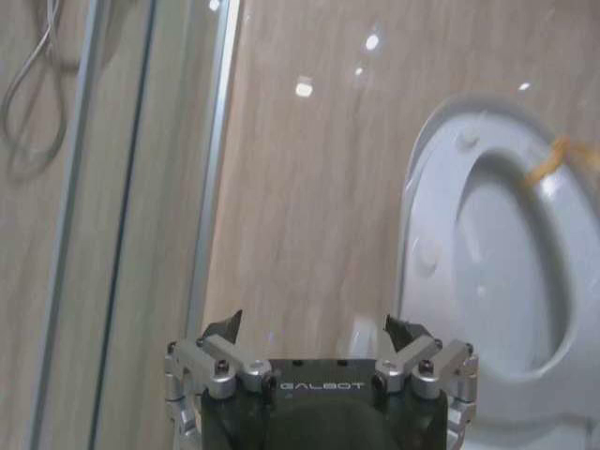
farther one between the surface at (382, 190) and the raised lid at pixel (516, 254)	The surface at (382, 190)
more distant of the surface at (562, 295) / the surface at (216, 201)	The surface at (216, 201)
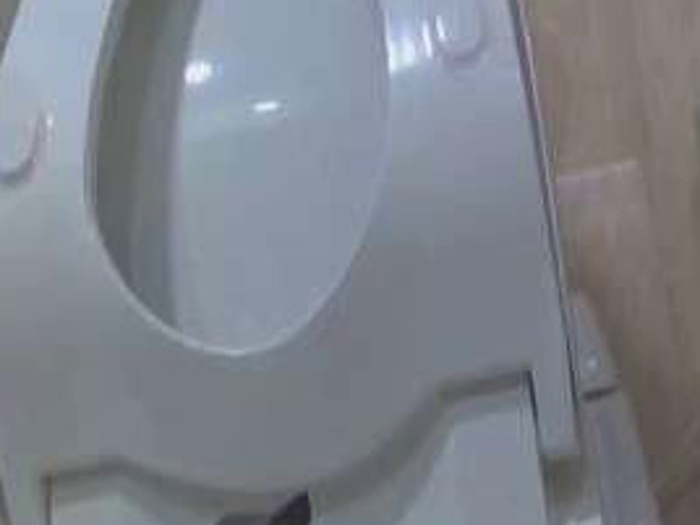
farther one between the surface at (698, 168) and the surface at (63, 11)	The surface at (698, 168)
more distant of the surface at (544, 463) / the surface at (142, 299)	The surface at (142, 299)
